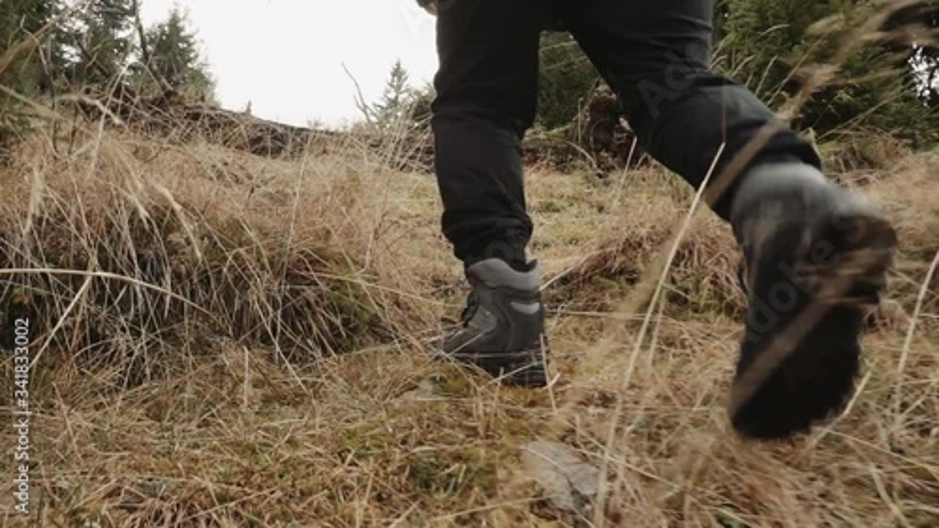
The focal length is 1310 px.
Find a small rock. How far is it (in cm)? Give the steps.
Location: (562, 474)
Opposite edges: (528, 444), (592, 502)
Size in the image = √((592 − 528)² + (502 − 444)²) = 86 px
Physical size ≈ 10.1 cm
Distance = focal length × physical size / size in the image = 1310 × 10.1 / 86 = 153.8 cm
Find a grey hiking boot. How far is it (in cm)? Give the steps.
Location: (802, 295)
Opposite edges: (787, 434), (815, 170)
Size in the image = √((815 − 787)² + (434 − 170)²) = 265 px
Physical size ≈ 28.8 cm
Distance = focal length × physical size / size in the image = 1310 × 28.8 / 265 = 142.4 cm
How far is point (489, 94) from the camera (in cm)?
187.7
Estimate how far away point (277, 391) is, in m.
1.876
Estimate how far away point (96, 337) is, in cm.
201.6
